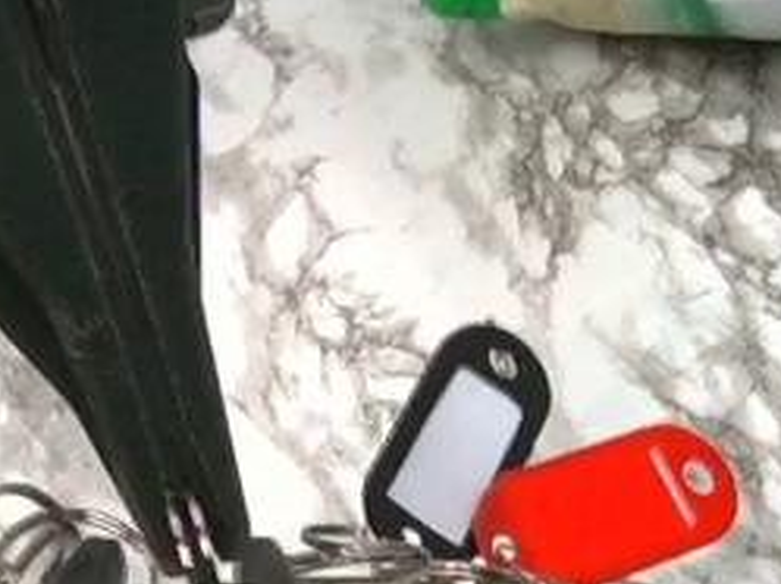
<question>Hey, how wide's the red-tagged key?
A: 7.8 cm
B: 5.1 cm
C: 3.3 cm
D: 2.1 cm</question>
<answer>D</answer>
